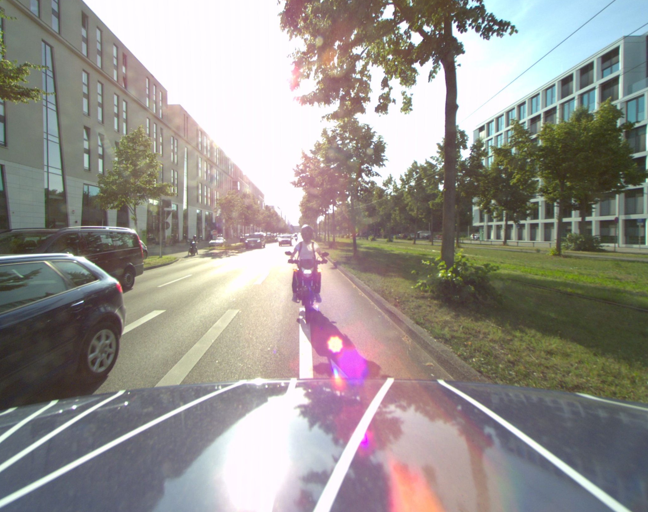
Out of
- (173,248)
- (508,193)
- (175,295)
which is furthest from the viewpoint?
(508,193)

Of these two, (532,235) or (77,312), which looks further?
(532,235)

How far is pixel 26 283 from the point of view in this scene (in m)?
2.38

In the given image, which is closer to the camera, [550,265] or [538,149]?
[550,265]

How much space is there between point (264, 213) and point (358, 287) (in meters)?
58.5

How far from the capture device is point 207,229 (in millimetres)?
63974

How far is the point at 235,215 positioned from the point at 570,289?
107 feet

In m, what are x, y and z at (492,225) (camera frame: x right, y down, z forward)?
(32.82, -6.22, 60.35)

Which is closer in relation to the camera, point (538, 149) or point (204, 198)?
point (538, 149)

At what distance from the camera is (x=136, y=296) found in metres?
7.92

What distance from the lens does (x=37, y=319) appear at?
7.55ft

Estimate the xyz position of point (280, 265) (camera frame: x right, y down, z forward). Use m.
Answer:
(-2.40, 0.48, 15.19)

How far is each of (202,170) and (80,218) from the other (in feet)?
123

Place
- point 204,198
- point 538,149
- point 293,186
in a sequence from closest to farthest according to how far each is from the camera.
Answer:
point 538,149 < point 293,186 < point 204,198

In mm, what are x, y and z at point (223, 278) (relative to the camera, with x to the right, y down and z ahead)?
(-4055, 863, 11073)

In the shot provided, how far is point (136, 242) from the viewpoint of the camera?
28.7 ft

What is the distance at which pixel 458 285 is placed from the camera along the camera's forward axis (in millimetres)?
5853

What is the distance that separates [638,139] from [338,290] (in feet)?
151

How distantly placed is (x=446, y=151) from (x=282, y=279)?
6794mm

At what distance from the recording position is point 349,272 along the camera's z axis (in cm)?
1039

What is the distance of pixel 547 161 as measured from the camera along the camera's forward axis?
16.9 meters

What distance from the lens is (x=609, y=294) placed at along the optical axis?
7.78 meters

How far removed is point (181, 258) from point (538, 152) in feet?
77.1
